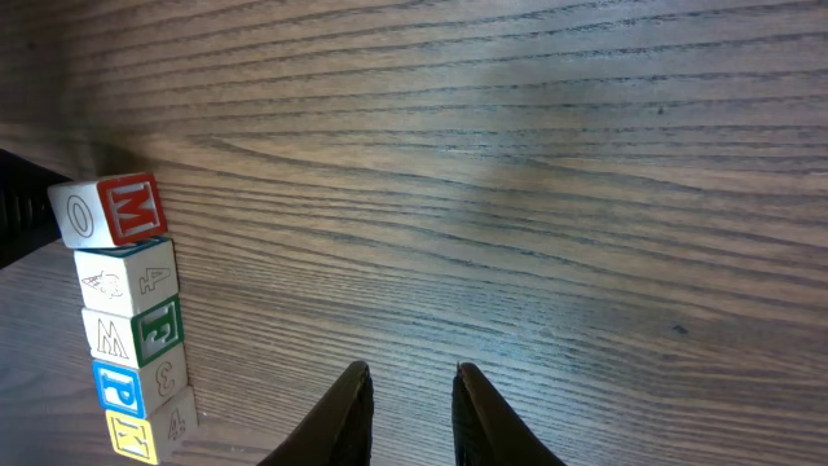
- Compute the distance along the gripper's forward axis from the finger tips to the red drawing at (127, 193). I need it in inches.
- Around 4.3 in forward.
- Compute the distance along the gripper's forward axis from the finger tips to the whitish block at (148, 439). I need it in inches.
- Around 3.2 in forward.
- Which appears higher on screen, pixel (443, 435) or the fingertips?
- The fingertips are higher in the picture.
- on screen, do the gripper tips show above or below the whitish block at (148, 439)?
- In the frame, the gripper tips are above the whitish block at (148, 439).
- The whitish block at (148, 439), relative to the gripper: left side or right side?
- Should be left.
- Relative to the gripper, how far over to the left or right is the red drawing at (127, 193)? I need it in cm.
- Roughly 13.1 cm to the left for the red drawing at (127, 193).
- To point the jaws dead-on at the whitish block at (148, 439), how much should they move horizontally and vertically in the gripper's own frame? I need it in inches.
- In the gripper's frame, pointing the fingers straight at the whitish block at (148, 439) calls for a shift of 5.5 in to the left and 4.8 in down.
